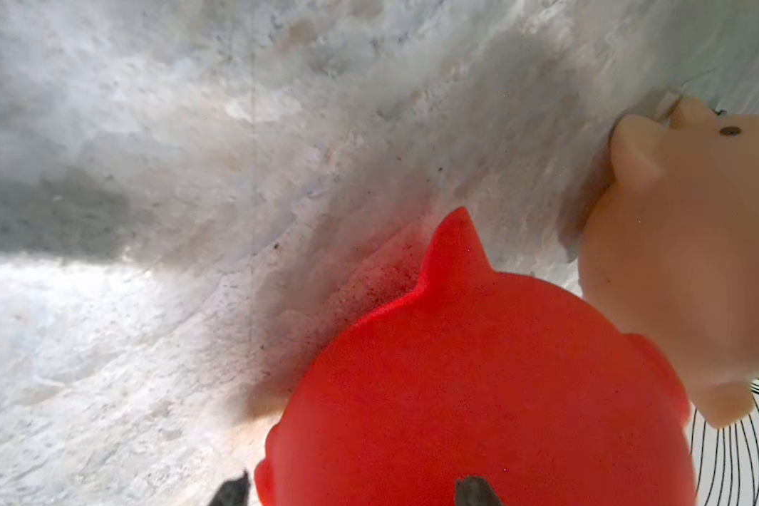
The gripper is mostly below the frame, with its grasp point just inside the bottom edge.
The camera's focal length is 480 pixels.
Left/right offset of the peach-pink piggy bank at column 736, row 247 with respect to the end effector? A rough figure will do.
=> Right: 6 inches
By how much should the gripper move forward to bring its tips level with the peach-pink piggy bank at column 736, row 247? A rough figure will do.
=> Around 4 inches
